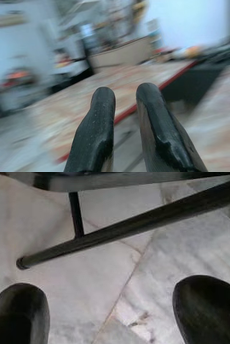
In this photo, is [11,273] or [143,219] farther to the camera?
[11,273]

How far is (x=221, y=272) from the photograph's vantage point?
28.70 inches

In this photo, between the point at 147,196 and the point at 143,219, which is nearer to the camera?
the point at 143,219

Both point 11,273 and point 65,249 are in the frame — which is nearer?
point 65,249

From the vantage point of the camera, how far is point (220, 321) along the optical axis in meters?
0.081

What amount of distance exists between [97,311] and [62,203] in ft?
0.703

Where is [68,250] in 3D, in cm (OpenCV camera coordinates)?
(-7.2, -1.1, 52.5)

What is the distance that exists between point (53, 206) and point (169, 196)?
0.735 feet

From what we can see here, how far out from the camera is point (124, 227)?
44.4 centimetres

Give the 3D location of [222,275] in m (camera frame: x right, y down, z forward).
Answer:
(0.217, 0.037, 0.729)

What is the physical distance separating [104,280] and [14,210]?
0.701 feet

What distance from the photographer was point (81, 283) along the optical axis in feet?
2.109

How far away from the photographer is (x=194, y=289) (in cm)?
9.6

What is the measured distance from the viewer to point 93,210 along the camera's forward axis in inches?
25.91

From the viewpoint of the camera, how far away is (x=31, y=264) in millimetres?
607

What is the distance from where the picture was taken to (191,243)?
69.2cm

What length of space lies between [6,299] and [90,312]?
56.3cm

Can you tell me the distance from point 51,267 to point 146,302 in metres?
0.192

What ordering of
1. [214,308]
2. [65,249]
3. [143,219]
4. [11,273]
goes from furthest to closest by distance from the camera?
1. [11,273]
2. [65,249]
3. [143,219]
4. [214,308]

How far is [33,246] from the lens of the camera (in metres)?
0.630

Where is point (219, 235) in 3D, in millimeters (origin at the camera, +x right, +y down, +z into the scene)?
(203, -43, 711)

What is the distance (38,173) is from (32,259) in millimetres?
367

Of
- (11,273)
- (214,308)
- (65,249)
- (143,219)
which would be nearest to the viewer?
(214,308)
